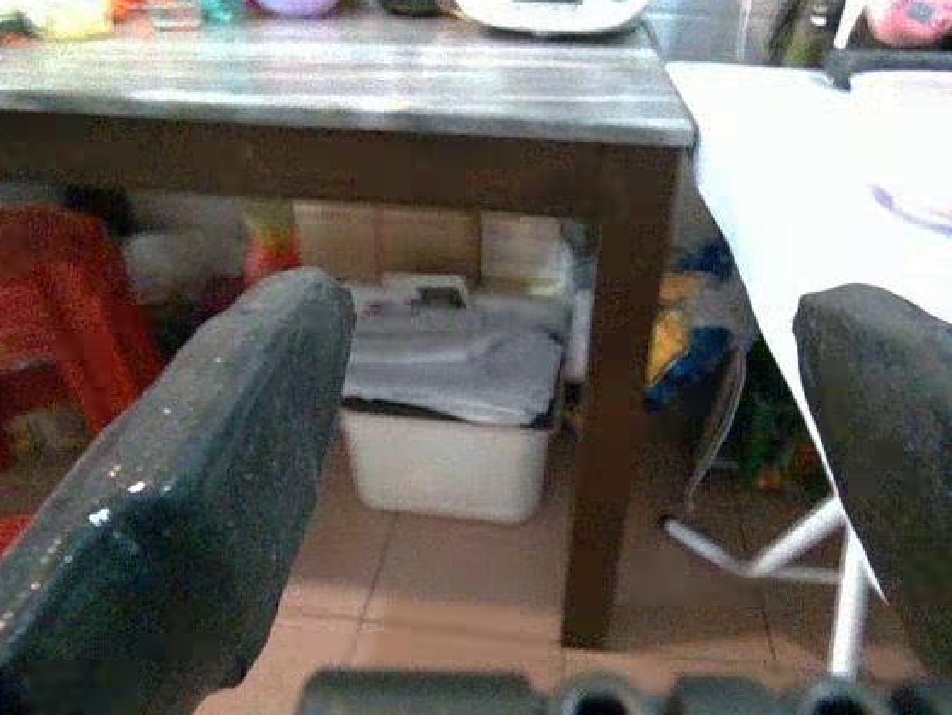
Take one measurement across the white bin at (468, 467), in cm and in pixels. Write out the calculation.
Actual size ≈ 28.8 cm
Edge pixels: (353, 460), (543, 473)
Size in the image = sqrt((543 - 353)^2 + (473 - 460)^2) = 190 px
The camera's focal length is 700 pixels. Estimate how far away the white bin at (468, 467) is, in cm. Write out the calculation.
Distance from the camera = focal length * actual size / size in the image = 700 * 28.8 / 190 = 106.1 cm
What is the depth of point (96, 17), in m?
0.796
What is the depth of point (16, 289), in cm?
83.6
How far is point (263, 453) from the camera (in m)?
0.069
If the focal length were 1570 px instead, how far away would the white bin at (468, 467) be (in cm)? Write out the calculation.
Distance from the camera = focal length * actual size / size in the image = 1570 * 28.8 / 190 = 238.0 cm
